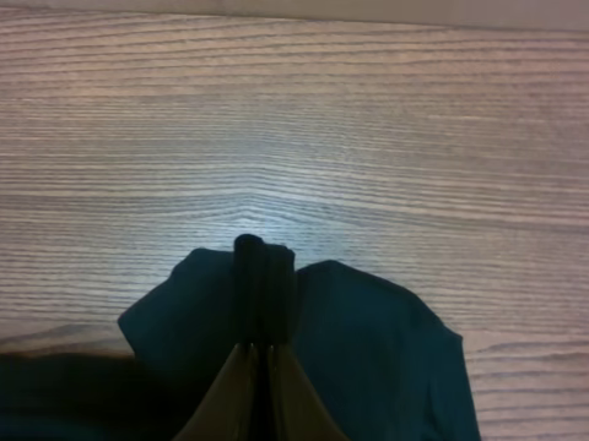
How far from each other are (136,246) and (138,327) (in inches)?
2.30

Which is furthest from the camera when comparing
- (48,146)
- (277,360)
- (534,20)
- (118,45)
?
(534,20)

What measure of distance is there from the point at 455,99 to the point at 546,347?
0.200 metres

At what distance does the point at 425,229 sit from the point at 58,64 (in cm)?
32.0

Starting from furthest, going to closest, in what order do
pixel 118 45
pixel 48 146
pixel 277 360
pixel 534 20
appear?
pixel 534 20 > pixel 118 45 > pixel 48 146 > pixel 277 360

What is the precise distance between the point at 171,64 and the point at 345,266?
0.697ft

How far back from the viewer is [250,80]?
12.57 inches

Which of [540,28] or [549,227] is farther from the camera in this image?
[540,28]

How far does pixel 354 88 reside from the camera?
1.071 ft

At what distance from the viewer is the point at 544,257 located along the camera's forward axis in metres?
0.316

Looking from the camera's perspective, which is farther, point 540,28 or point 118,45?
point 540,28

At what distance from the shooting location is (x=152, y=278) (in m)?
0.283

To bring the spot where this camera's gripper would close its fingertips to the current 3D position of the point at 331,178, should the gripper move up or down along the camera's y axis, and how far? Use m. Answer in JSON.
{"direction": "up", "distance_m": 0.067}

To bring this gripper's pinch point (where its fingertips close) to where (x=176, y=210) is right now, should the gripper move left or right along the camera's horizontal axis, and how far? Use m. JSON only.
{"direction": "left", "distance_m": 0.081}

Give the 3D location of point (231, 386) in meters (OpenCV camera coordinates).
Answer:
(-0.011, 0.029, 0.069)

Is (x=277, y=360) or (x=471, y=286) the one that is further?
(x=471, y=286)

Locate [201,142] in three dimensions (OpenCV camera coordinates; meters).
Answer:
(-0.073, -0.061, 0.306)

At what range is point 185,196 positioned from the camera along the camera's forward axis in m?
0.297

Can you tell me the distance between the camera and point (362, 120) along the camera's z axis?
12.69 inches

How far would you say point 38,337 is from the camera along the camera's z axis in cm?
26.7

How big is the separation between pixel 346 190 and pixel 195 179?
116 mm

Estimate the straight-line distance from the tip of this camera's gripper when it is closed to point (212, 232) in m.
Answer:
0.208

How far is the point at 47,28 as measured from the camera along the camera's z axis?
12.21 inches

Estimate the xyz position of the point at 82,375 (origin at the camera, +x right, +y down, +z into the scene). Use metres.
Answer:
(-0.148, 0.108, 0.265)

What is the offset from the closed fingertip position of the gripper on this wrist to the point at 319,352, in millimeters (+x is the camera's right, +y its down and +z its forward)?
(25, 57, 185)

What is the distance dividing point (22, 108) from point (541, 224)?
1.364 feet

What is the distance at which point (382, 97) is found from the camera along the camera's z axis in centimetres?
32.7
